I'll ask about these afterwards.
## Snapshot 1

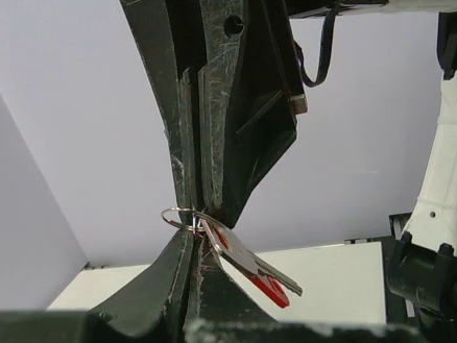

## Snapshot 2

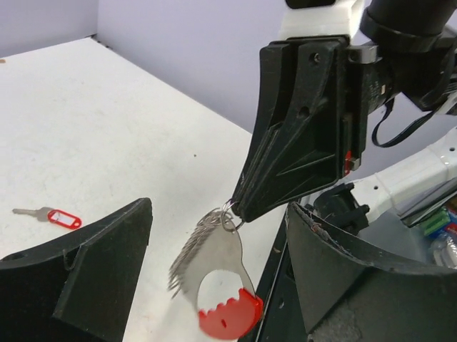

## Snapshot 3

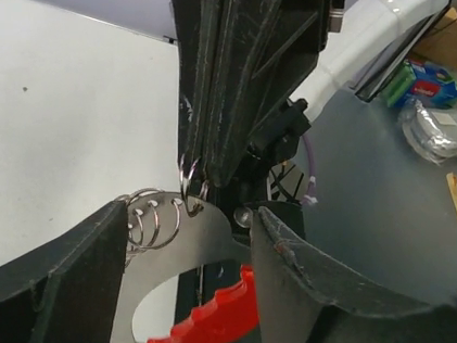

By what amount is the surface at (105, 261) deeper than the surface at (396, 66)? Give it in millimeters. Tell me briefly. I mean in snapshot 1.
About 358 millimeters further away.

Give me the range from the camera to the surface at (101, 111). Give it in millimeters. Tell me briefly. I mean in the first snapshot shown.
Roughly 844 millimeters from the viewpoint.

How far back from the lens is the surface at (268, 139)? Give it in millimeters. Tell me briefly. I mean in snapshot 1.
Estimated at 197 millimeters.

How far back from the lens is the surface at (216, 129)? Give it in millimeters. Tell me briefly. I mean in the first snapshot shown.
About 163 millimeters.

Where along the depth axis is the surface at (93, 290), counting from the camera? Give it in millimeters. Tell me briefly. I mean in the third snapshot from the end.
Around 889 millimeters.

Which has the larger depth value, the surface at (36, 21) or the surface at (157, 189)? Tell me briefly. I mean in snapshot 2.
Probably the surface at (36, 21).

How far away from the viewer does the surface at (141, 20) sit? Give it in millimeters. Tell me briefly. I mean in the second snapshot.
The depth is 762 millimeters.

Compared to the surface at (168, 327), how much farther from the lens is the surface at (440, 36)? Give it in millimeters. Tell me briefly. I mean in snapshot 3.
Looks like 378 millimeters.

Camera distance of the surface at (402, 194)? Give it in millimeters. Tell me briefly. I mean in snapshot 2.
That's 443 millimeters.

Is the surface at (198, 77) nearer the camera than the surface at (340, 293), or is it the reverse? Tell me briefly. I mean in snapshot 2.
It's the surface at (340, 293).

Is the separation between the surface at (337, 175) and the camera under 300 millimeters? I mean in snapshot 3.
no

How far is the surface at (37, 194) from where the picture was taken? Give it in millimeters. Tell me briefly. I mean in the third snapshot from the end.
Looks like 928 millimeters.

